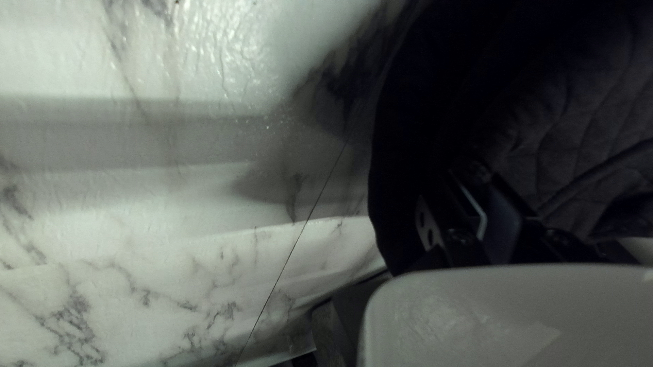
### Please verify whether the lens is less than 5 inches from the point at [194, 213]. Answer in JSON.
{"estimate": false}

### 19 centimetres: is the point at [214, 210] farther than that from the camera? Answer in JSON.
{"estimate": true}

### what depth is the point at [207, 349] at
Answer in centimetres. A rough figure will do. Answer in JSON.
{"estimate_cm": 47}

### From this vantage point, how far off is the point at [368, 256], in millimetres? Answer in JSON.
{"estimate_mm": 447}

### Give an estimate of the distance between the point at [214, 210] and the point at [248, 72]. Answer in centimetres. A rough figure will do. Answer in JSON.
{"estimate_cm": 11}

